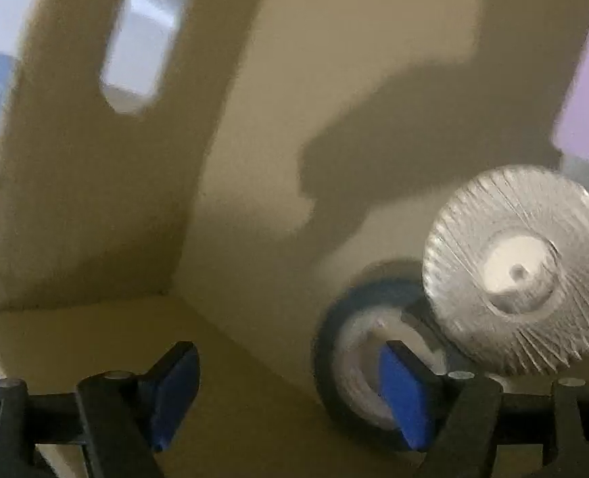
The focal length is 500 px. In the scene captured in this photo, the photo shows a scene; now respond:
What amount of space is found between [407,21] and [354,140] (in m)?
0.052

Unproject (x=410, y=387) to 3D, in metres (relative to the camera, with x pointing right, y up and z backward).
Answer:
(0.025, -0.032, -0.102)

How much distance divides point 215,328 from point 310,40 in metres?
0.139

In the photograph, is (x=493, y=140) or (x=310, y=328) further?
(x=310, y=328)

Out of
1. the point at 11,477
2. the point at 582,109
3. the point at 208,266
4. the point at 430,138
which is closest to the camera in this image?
the point at 11,477

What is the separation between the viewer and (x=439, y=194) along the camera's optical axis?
17.3cm

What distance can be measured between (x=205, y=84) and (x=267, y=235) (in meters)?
0.075

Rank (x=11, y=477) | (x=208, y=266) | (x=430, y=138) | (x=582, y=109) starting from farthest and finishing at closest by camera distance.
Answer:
1. (x=208, y=266)
2. (x=430, y=138)
3. (x=582, y=109)
4. (x=11, y=477)

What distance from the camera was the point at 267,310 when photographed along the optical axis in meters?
0.221

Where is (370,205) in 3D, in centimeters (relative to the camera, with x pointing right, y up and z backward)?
(2.9, 1.3, -19.0)

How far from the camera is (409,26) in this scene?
17.8cm

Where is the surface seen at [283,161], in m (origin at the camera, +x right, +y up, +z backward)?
(-0.005, 0.033, -0.214)

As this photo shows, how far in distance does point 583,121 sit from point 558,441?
0.106 meters

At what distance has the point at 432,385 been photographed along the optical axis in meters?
0.097

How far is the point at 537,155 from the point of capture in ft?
0.495

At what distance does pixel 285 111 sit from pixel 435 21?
0.247 feet

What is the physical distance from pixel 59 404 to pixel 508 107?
0.157m

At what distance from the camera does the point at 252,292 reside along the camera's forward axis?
22.5cm

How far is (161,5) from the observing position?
31.8cm

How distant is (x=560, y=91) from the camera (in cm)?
14.5

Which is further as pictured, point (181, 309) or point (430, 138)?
point (181, 309)

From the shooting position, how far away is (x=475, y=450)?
0.068 metres

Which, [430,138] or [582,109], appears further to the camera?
[430,138]
